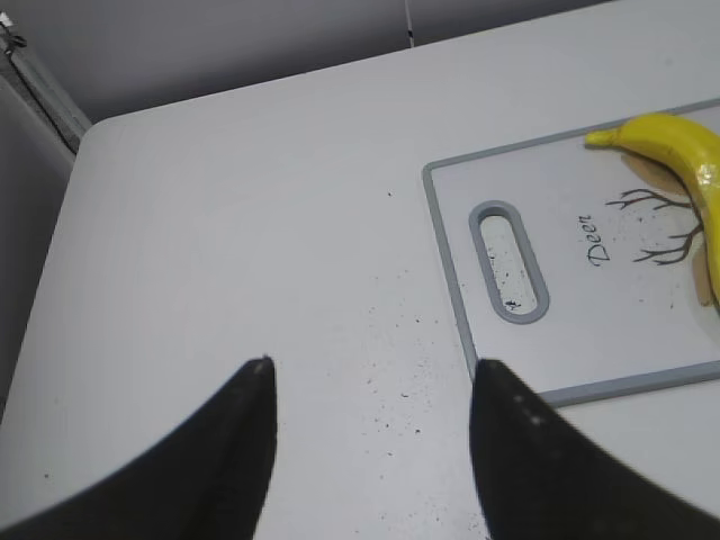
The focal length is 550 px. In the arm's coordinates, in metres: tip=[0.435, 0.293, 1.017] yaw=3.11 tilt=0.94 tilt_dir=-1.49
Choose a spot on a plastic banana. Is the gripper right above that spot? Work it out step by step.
Plastic banana: pixel (676, 141)
Where the gripper would land: (427, 537)
Error right in the image ≈ 0.198 m
Error up in the image ≈ 0.256 m
Image right, in the arm's axes = (cos(yaw), sin(yaw)) = (cos(3.11), sin(3.11)) = (-1.000, 0.032)
Image up, in the arm's axes = (-sin(yaw), cos(yaw)) = (-0.032, -1.000)
Move = error right × image right + error up × image up = 0.198 × (-1.000, 0.032) + 0.256 × (-0.032, -1.000) = (-0.206, -0.250) m
Target = tip + move = (0.435, 0.293) + (-0.206, -0.250) = (0.229, 0.043) m
Length of the move = √((-0.206)² + (-0.250)²) = 0.324 m
Lined up (within 0.02 m)? 0.324 ≥ 0.02, so no
